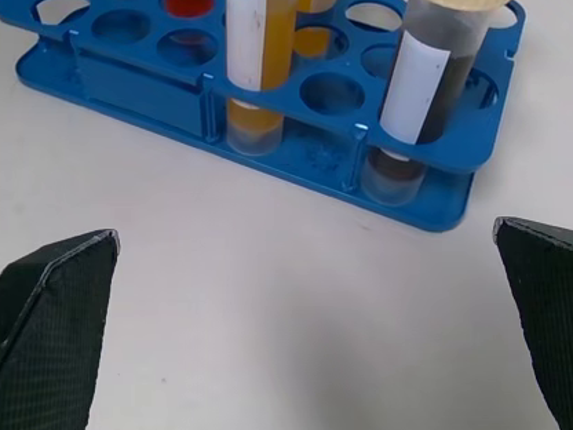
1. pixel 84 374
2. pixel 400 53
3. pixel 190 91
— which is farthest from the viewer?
pixel 190 91

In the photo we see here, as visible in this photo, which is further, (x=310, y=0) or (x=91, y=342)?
(x=310, y=0)

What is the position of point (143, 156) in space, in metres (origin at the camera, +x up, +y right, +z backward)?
(0.029, -0.070, -0.265)

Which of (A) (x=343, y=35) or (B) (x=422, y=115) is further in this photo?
(A) (x=343, y=35)

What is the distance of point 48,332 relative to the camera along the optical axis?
6.9cm

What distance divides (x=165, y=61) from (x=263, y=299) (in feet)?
0.372

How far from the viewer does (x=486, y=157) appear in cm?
22.0

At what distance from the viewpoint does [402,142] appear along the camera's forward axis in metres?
0.221

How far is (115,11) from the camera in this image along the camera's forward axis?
0.258 metres

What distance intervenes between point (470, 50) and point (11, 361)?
17.6 cm

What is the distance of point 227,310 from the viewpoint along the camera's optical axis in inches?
8.60

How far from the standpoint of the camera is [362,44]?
0.259m

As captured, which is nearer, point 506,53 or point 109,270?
point 109,270

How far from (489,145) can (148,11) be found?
168 millimetres

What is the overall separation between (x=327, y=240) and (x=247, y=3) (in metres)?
0.104

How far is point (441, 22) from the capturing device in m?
0.180

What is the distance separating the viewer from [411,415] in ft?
0.645

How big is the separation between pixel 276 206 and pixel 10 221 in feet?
0.391

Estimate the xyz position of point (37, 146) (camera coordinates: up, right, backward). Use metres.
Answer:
(0.034, -0.123, -0.264)

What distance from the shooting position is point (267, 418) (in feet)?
0.638

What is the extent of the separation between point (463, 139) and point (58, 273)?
0.187 m

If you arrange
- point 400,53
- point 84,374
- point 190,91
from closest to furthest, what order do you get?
point 84,374, point 400,53, point 190,91

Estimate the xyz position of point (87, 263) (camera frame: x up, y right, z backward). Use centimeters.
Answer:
(-0.8, -3.1, -8.4)
